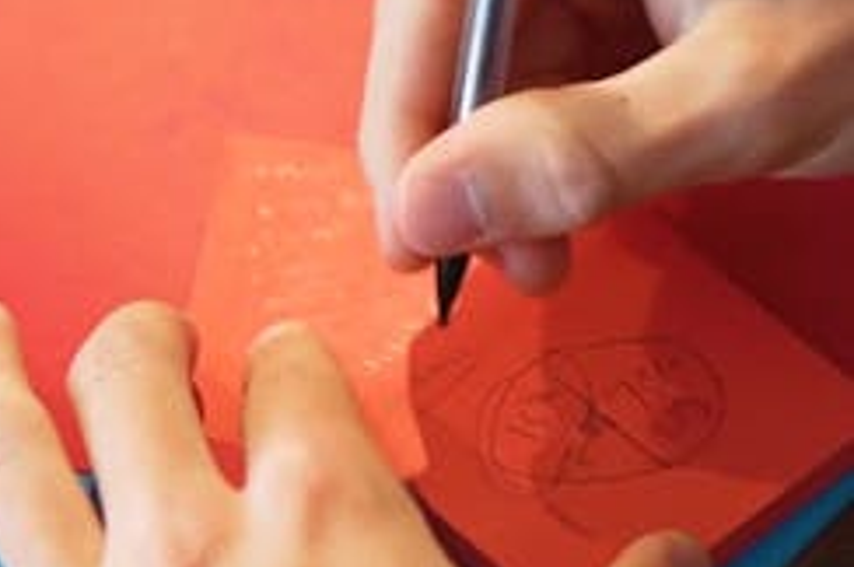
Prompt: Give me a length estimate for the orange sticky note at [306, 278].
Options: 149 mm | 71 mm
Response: 71 mm

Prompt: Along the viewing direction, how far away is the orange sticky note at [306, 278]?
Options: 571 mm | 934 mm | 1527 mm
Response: 934 mm

